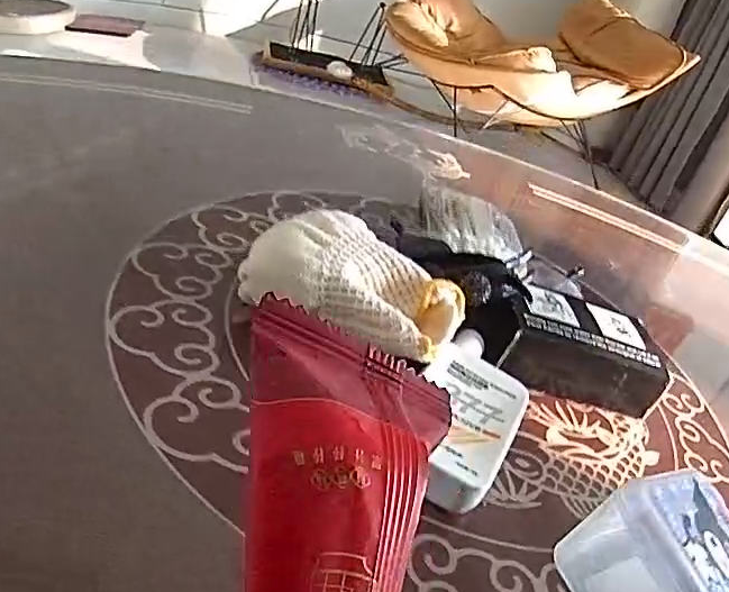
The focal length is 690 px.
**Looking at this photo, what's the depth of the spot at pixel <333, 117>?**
60.8 centimetres

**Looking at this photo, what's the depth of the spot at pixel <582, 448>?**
33.0 centimetres

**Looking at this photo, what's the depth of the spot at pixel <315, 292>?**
30.4 centimetres

